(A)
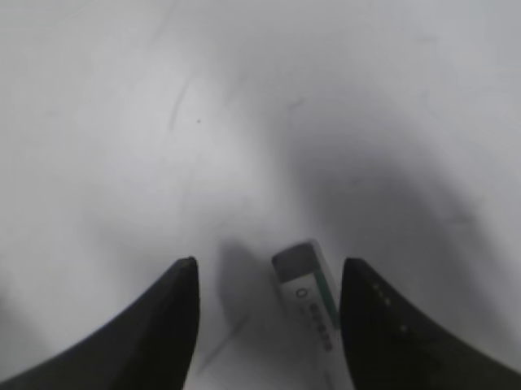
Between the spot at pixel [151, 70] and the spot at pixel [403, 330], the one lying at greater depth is the spot at pixel [151, 70].
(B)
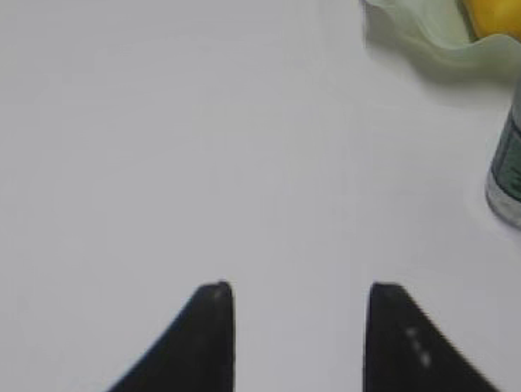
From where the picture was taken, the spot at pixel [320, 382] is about 36.4 centimetres away.
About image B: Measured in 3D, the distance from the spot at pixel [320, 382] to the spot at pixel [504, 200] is 15.7 centimetres.
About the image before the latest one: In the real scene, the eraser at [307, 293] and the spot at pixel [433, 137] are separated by 6.9 centimetres, point to point.
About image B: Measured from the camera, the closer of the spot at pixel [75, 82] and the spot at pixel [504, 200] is the spot at pixel [504, 200].
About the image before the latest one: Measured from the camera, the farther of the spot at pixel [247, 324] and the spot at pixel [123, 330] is the spot at pixel [247, 324].
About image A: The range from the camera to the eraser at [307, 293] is 14.0 centimetres.
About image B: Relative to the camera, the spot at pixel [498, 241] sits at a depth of 41.9 centimetres.
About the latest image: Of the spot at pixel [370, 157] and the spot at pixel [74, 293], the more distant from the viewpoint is the spot at pixel [370, 157].
